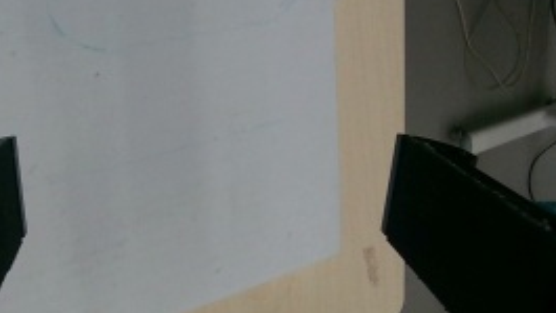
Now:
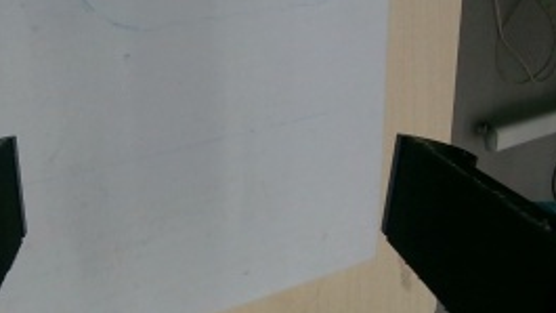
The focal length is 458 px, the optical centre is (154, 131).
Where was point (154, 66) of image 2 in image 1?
[122, 83]
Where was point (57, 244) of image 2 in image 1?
[40, 248]
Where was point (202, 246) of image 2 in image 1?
[175, 247]
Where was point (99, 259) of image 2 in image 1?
[79, 261]
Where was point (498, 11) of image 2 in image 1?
[464, 21]
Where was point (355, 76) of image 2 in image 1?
[308, 86]
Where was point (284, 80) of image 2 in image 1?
[242, 92]
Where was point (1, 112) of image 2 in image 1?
out of view
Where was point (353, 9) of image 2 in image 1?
[302, 26]
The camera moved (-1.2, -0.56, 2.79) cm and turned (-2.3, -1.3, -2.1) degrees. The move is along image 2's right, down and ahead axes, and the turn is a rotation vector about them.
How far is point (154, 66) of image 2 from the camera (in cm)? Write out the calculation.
In image 1: (122, 83)
Lens distortion: small
Corrected for the turn = (122, 83) rotated by (2.3, 1.3, 2.1) degrees = (134, 63)
Disparity in x = 134 - 154 = -20 px
Pixels from centre = 134 - 154 = -20 px
Depth = (focal length * move right - pixels from centre * move ahead) / disparity = (458 * (-1.2) - (-20) * 2.79) / (-20) = (-549.6 - (-55.8)) / (-20) = -493.8 / (-20) = 24.7 cm
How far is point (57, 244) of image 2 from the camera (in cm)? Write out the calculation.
In image 1: (40, 248)
Lens distortion: small
Corrected for the turn = (40, 248) rotated by (2.3, 1.3, 2.1) degrees = (48, 224)
Disparity in y = 224 - 244 = -20 px
Pixels from centre = 224 - 131 = 93 px
Depth = (focal length * move down - pixels from centre * move ahead) / disparity = (458 * (-0.56) - 93 * 2.79) / (-20) = (-256.48 - 259.47) / (-20) = -515.95 / (-20) = 25.8 cm
